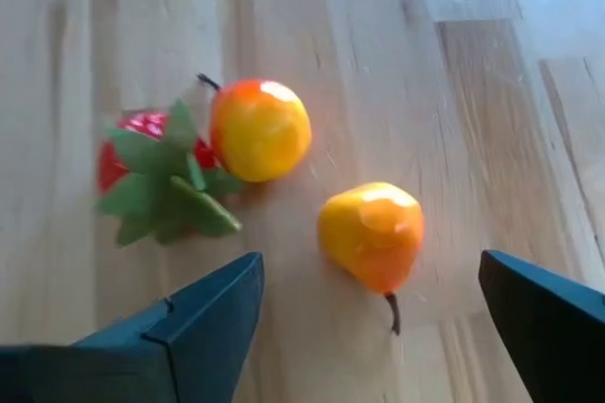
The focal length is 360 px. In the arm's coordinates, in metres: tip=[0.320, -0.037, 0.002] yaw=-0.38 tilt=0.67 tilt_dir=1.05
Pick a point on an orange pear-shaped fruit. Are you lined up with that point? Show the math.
Orange pear-shaped fruit: pixel (370, 234)
Going straight down, the gripper lands at: (380, 264)
Offset right in the picture: about -0.005 m
Offset up in the picture: about 0.007 m
Picture right, in the arm's axes = (cos(yaw), sin(yaw)) = (cos(-0.38), sin(-0.38)) = (0.929, -0.371)
Picture up, in the arm's axes = (-sin(yaw), cos(yaw)) = (0.371, 0.929)
Move = offset right * picture right + offset up * picture up = -0.005 * (0.929, -0.371) + 0.007 * (0.371, 0.929) = (-0.002, 0.008) m
Goal = tip + move = (0.320, -0.037) + (-0.002, 0.008) = (0.318, -0.029) m
Distance to move = sqrt((-0.002)^2 + 0.008^2) = 0.008 m
Lined up (within 0.02 m)? 0.008 < 0.02, so yes
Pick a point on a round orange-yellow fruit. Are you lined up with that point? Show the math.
Round orange-yellow fruit: pixel (259, 128)
Going straight down, the gripper lands at: (380, 264)
Offset right in the picture: about -0.036 m
Offset up in the picture: about 0.037 m
Picture right, in the arm's axes = (cos(yaw), sin(yaw)) = (cos(-0.38), sin(-0.38)) = (0.929, -0.371)
Picture up, in the arm's axes = (-sin(yaw), cos(yaw)) = (0.371, 0.929)
Move = offset right * picture right + offset up * picture up = -0.036 * (0.929, -0.371) + 0.037 * (0.371, 0.929) = (-0.020, 0.048) m
Goal = tip + move = (0.320, -0.037) + (-0.020, 0.048) = (0.300, 0.011) m
Distance to move = sqrt((-0.020)^2 + 0.048^2) = 0.052 m
Lined up (within 0.02 m)? 0.052 >= 0.02, so no
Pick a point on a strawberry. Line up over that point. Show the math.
Strawberry: pixel (147, 174)
Going straight down, the gripper lands at: (380, 264)
Offset right in the picture: about -0.065 m
Offset up in the picture: about 0.022 m
Picture right, in the arm's axes = (cos(yaw), sin(yaw)) = (cos(-0.38), sin(-0.38)) = (0.929, -0.371)
Picture up, in the arm's axes = (-sin(yaw), cos(yaw)) = (0.371, 0.929)
Move = offset right * picture right + offset up * picture up = -0.065 * (0.929, -0.371) + 0.022 * (0.371, 0.929) = (-0.052, 0.045) m
Goal = tip + move = (0.320, -0.037) + (-0.052, 0.045) = (0.268, 0.008) m
Distance to move = sqrt((-0.052)^2 + 0.045^2) = 0.069 m
Lined up already (within 0.02 m)? 0.069 >= 0.02, so no
